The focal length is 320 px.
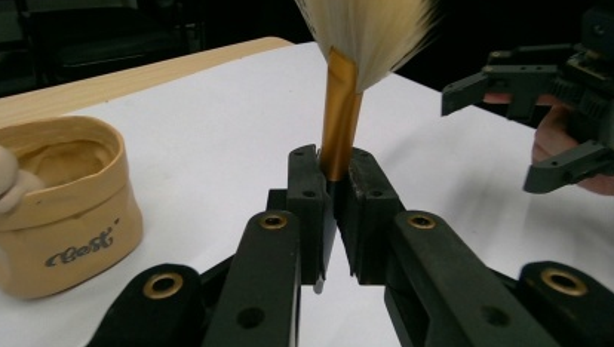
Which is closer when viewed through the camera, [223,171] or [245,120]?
[223,171]

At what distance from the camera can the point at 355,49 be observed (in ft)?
0.246

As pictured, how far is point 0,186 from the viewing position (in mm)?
134

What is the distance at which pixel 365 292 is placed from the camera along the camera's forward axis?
0.735 ft

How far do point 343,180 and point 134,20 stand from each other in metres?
1.307

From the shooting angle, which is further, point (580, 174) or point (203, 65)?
point (203, 65)

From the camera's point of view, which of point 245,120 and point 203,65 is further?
point 203,65

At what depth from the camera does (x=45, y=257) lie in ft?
0.543

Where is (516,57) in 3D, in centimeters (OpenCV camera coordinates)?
(17.7, -9.8, 26.9)

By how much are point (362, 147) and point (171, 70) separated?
0.310 metres

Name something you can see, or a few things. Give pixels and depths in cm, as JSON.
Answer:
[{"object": "tan soft cup", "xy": [63, 197], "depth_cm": 15.5}, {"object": "brush", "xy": [341, 120], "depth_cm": 8.7}]

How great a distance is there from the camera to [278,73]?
18.54 inches

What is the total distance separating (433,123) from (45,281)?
428 mm

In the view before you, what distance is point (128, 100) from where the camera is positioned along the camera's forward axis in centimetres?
35.3

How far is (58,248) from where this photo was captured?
0.167 metres

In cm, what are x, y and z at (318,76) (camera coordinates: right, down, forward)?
(1.7, -14.7, 48.7)

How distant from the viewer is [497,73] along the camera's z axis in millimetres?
253
